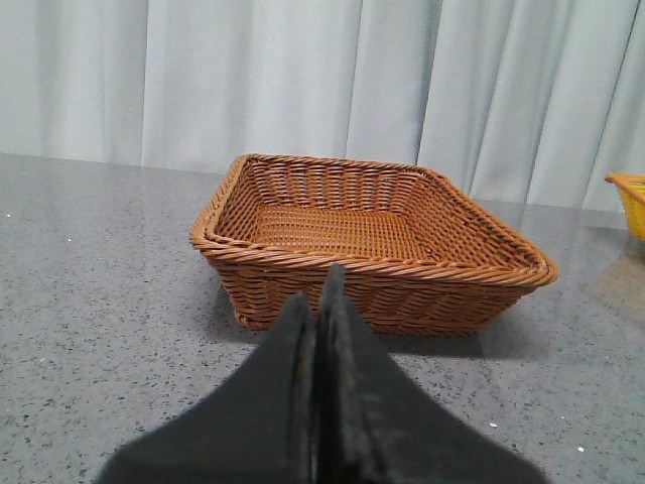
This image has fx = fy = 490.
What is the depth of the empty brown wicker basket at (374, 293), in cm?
33.7
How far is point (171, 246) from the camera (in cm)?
47.3
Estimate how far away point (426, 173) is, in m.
0.599
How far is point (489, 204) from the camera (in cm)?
78.9
